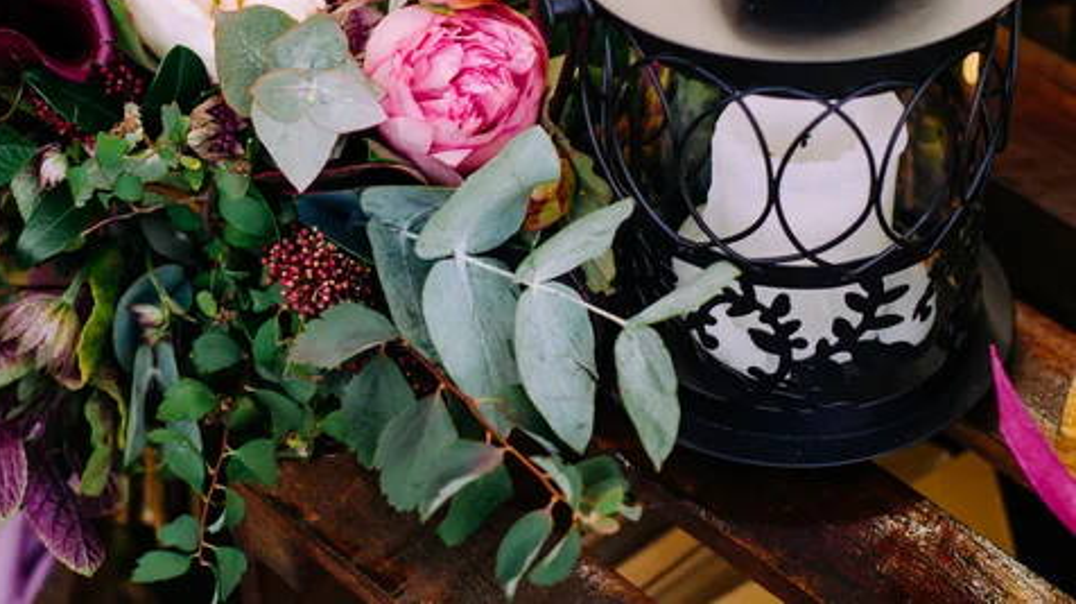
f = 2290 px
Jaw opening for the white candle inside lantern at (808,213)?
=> 0.068 m
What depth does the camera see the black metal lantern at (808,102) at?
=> 0.743 m
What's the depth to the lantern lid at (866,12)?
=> 0.702 m
